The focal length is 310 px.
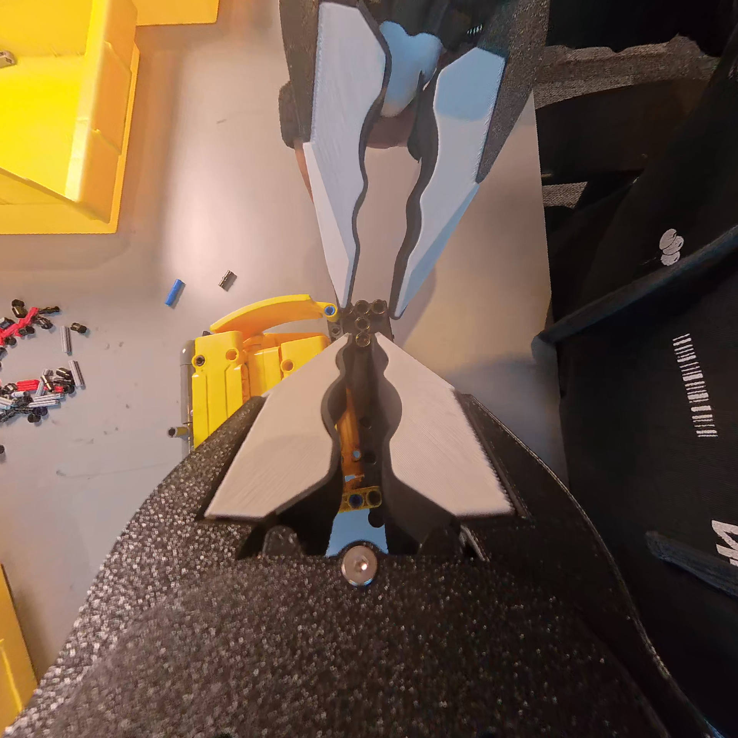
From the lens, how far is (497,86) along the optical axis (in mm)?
116

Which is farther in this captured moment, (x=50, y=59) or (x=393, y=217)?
(x=50, y=59)

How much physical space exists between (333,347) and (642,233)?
190 mm

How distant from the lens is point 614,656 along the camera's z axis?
0.141 ft

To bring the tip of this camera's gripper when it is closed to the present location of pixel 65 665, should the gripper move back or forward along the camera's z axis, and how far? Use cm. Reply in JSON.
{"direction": "back", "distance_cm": 10.8}

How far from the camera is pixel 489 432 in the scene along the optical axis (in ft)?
0.275

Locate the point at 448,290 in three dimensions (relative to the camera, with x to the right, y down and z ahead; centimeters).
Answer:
(6.5, -6.4, 25.2)

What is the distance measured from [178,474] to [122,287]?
281mm

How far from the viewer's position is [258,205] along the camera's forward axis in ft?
0.896

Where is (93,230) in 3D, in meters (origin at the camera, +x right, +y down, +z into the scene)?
(-0.241, -0.122, 0.272)

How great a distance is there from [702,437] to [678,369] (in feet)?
0.104

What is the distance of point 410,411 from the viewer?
3.59 inches

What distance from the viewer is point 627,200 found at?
0.194 meters

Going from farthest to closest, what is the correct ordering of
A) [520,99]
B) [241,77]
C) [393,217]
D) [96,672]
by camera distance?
[241,77] → [393,217] → [520,99] → [96,672]

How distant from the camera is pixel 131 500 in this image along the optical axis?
0.817 feet

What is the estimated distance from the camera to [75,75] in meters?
0.299

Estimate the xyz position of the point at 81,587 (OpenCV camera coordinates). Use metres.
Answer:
(-0.225, 0.171, 0.243)

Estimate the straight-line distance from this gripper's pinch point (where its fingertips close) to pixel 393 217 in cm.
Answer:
16.0

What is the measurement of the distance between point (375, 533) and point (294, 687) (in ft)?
0.691

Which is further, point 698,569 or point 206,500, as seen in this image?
point 698,569

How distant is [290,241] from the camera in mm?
267

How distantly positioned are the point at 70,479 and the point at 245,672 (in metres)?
0.317

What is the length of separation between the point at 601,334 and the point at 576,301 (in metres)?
0.045

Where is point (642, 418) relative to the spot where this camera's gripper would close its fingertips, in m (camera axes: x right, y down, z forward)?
(0.146, 0.041, 0.013)

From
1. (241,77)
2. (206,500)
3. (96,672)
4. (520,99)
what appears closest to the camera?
(96,672)

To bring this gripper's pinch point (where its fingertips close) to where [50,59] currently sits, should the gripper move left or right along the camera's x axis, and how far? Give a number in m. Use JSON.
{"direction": "left", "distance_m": 0.312}

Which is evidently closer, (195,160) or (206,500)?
(206,500)
